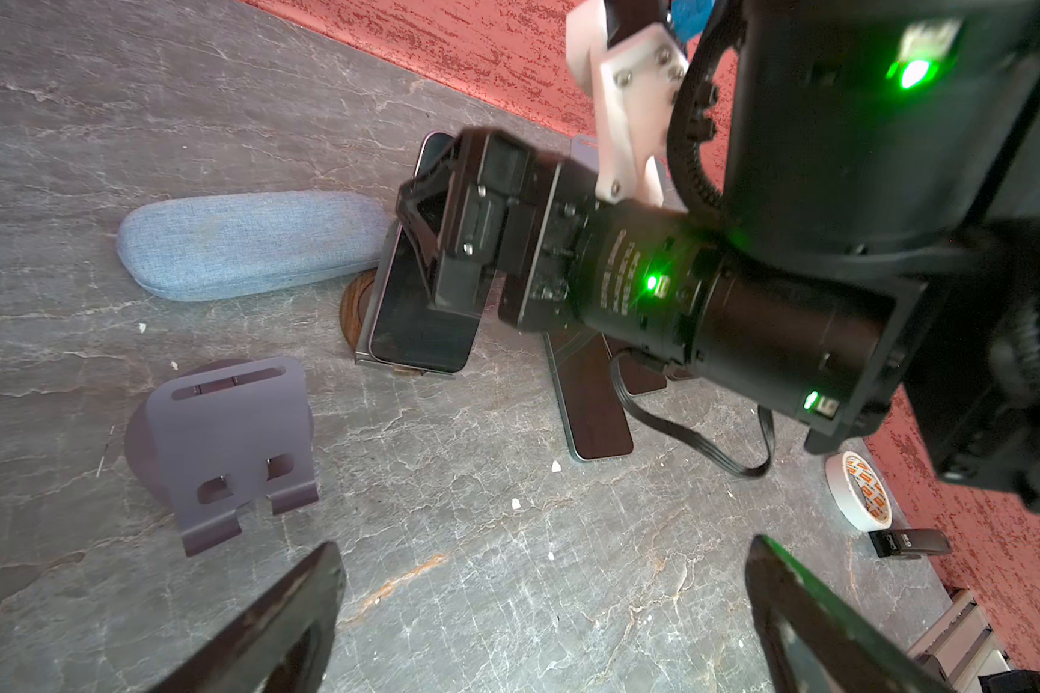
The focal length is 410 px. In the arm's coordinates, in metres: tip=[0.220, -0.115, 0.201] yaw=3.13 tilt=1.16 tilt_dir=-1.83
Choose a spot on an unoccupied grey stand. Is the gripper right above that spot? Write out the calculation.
Unoccupied grey stand: at (234, 447)
Where the gripper would land: (371, 616)
Offset right in the image ≈ -0.088 m
Offset up in the image ≈ 0.060 m
Image right, in the arm's axes = (cos(yaw), sin(yaw)) = (cos(3.13), sin(3.13)) = (-1.000, 0.012)
Image up, in the arm's axes = (-sin(yaw), cos(yaw)) = (-0.012, -1.000)
Move = offset right × image right + offset up × image up = -0.088 × (-1.000, 0.012) + 0.060 × (-0.012, -1.000) = (0.087, -0.061) m
Goal = tip + move = (0.220, -0.115) + (0.087, -0.061) = (0.307, -0.176) m
Distance to move = √(0.087² + (-0.061)²) = 0.106 m
Lined up (within 0.02 m)? 0.106 ≥ 0.02, so no
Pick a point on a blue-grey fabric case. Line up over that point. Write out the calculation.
Blue-grey fabric case: at (247, 243)
Where the gripper would land: (371, 616)
Offset right in the image ≈ -0.129 m
Offset up in the image ≈ 0.190 m
Image right, in the arm's axes = (cos(yaw), sin(yaw)) = (cos(3.13), sin(3.13)) = (-1.000, 0.012)
Image up, in the arm's axes = (-sin(yaw), cos(yaw)) = (-0.012, -1.000)
Move = offset right × image right + offset up × image up = -0.129 × (-1.000, 0.012) + 0.190 × (-0.012, -1.000) = (0.127, -0.192) m
Goal = tip + move = (0.220, -0.115) + (0.127, -0.192) = (0.347, -0.307) m
Distance to move = √(0.127² + (-0.192)²) = 0.230 m
Lined up already (within 0.02 m)? 0.230 ≥ 0.02, so no
